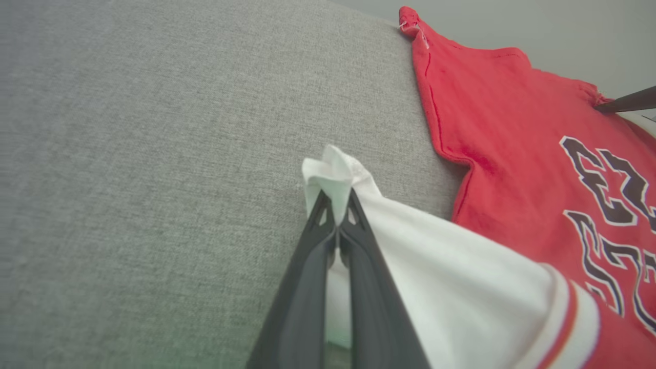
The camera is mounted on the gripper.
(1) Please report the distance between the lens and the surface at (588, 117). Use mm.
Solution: 249
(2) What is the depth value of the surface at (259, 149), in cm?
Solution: 13.1
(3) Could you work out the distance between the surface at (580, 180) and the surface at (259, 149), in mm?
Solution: 232
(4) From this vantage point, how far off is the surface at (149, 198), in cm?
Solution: 10.6
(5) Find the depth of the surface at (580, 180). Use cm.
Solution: 18.1
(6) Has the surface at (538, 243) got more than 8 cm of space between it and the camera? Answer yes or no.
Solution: yes
